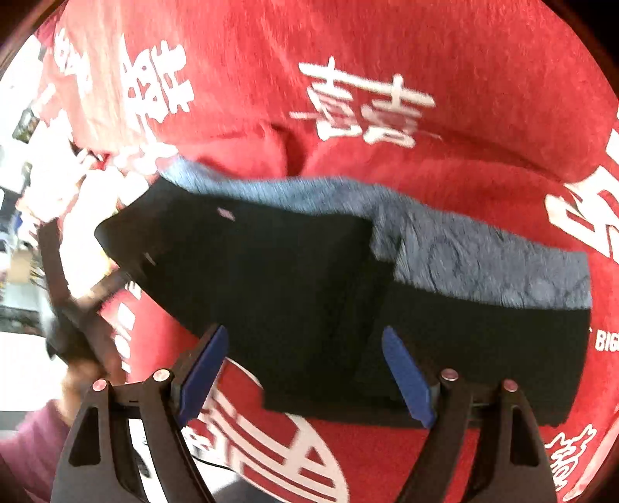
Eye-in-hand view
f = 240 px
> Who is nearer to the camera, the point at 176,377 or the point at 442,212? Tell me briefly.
The closer one is the point at 176,377.
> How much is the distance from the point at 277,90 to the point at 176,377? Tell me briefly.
0.329 m
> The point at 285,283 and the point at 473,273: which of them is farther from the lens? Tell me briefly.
The point at 285,283 is the farther one.
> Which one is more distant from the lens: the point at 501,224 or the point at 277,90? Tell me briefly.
Probably the point at 277,90.
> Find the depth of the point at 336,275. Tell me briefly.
It's about 0.213 m away.
